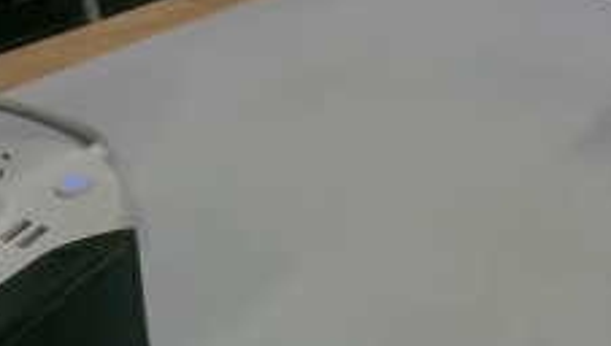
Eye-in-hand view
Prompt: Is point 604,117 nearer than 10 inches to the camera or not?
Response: No

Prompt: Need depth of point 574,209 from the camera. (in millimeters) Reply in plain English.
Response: In camera coordinates, point 574,209 has a depth of 296 millimeters.

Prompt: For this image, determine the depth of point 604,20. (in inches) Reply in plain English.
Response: Measured from the camera, point 604,20 is 19.5 inches away.

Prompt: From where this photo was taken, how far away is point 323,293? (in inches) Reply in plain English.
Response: In this image, the depth of point 323,293 is roughly 10.1 inches.

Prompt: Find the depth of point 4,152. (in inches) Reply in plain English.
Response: Point 4,152 is at a depth of 11.7 inches.

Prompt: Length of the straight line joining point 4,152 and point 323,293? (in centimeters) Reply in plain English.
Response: Measured point to point, point 4,152 and point 323,293 are 16.6 centimeters apart.

